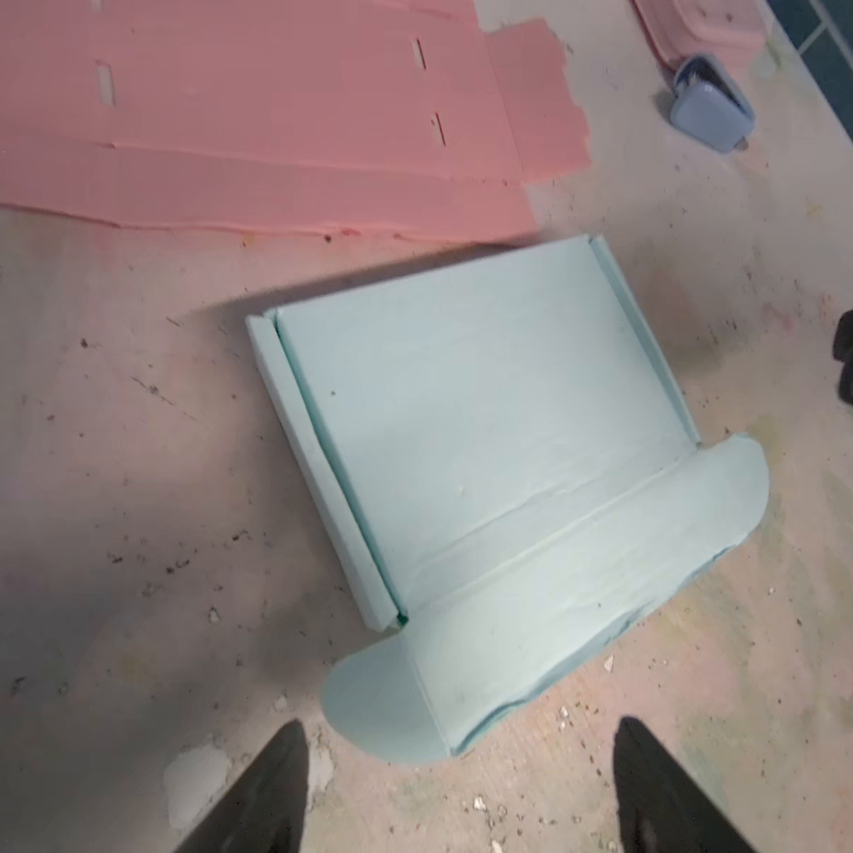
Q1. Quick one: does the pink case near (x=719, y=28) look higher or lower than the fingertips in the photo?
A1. The pink case near (x=719, y=28) is higher in the photo.

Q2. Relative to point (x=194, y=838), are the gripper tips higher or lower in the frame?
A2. The gripper tips are higher in the frame.

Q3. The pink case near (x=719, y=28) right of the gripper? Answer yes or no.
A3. yes

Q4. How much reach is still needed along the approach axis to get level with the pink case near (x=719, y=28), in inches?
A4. 14.0 inches more.

